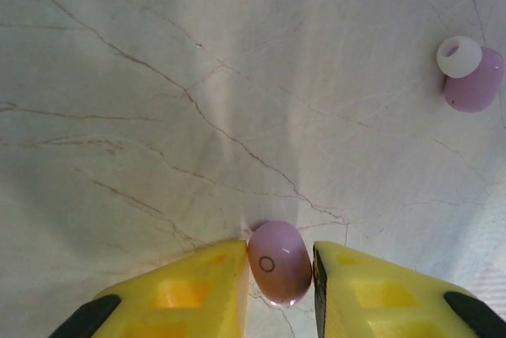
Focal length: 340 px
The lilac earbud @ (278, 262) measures 15mm across.
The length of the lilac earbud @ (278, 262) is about 23mm.
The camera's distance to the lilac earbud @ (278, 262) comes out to 86mm.
